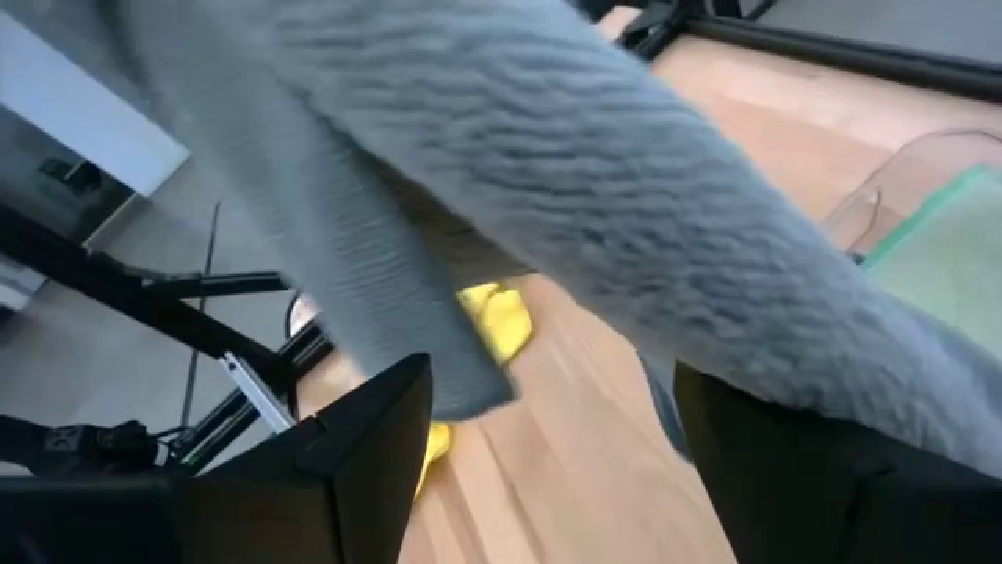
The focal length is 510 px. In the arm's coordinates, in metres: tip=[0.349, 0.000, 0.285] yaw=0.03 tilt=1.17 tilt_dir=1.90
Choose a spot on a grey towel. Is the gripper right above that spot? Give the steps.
Grey towel: at (595, 173)
Where the gripper would land: below the image
Gap right in the image ≈ 0.029 m
Gap up in the image ≈ 0.007 m
Image right, in the arm's axes = (cos(yaw), sin(yaw)) = (cos(0.03), sin(0.03)) = (1.000, 0.030)
Image up, in the arm's axes = (-sin(yaw), cos(yaw)) = (-0.030, 1.000)
Move = gap right × image right + gap up × image up = 0.029 × (1.000, 0.030) + 0.007 × (-0.030, 1.000) = (0.029, 0.008) m
Target = tip + move = (0.349, 0.000) + (0.029, 0.008) = (0.378, 0.008) m
Distance to move = √(0.029² + 0.008²) = 0.030 m
Lined up (within 0.02 m)? 0.030 ≥ 0.02, so no
